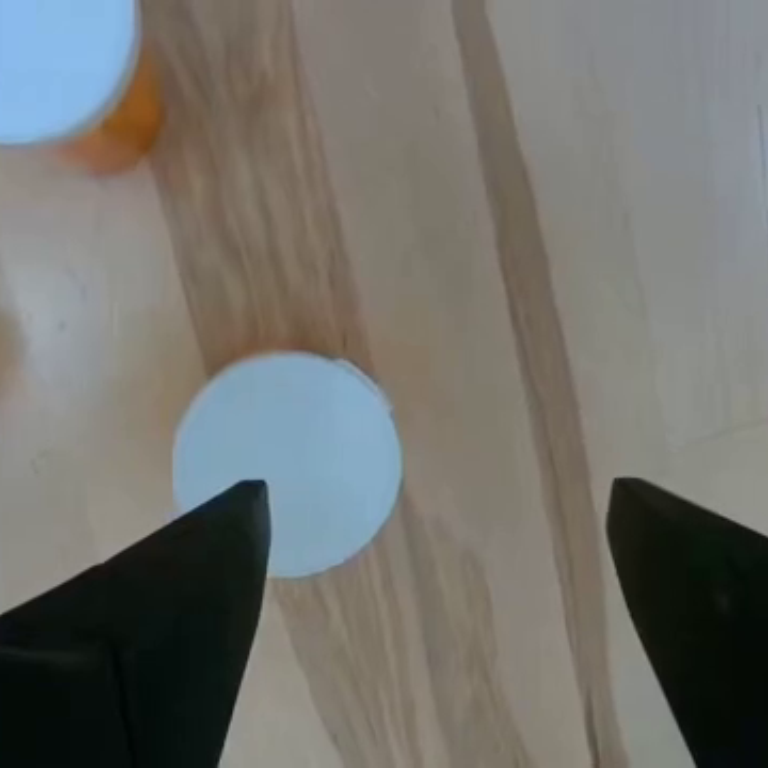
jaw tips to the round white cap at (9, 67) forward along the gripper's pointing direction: 3.0 centimeters
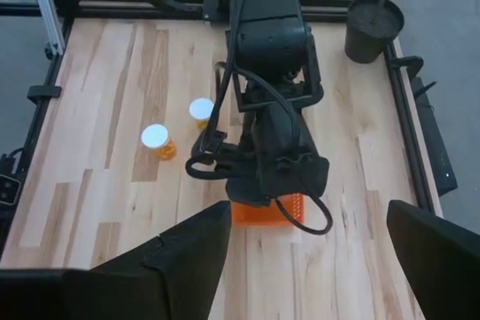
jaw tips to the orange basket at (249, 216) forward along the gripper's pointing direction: 35.2 centimeters
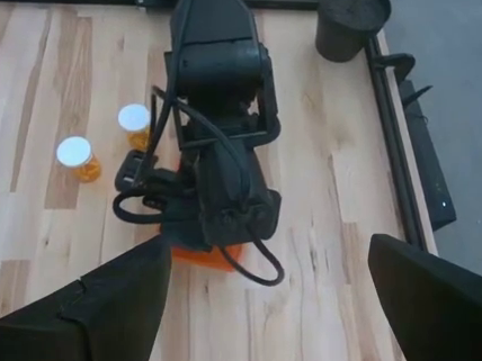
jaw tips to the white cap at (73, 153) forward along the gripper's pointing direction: 37.8 centimeters
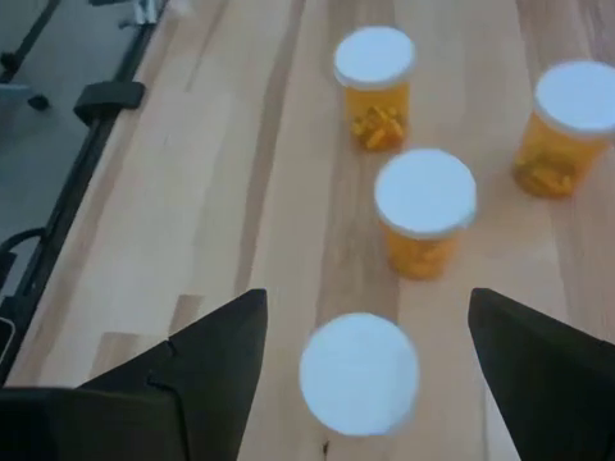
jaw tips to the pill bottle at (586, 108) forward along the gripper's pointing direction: 10.6 centimeters
